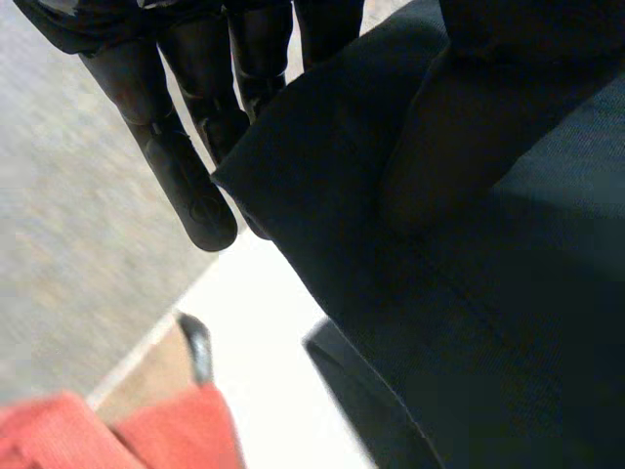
<question>Who's farther from the camera here, the point at (169, 209) or the orange cloth at (122, 433)? Reply in plain English.</question>
<answer>The point at (169, 209) is more distant.</answer>
<question>Find the distance between the point at (28, 331) and the point at (10, 365). Reply in plain English.</question>
<answer>Estimated: 5.0 centimeters.</answer>
<question>I need to know if the point at (31, 214) is closer than 30 centimeters to the camera.</question>
<answer>no</answer>
<question>What is the distance between the camera and the point at (28, 331)? Reply in plain English.</question>
<answer>52.7 centimeters or so.</answer>
<question>Estimate the distance from the camera to the point at (10, 365). Reply in plain English.</question>
<answer>Depth: 52.1 centimeters.</answer>
<question>Tell me how far into the scene the point at (280, 304) sits, measured from the camera. Reply in plain English.</question>
<answer>Looks like 38.3 centimeters.</answer>
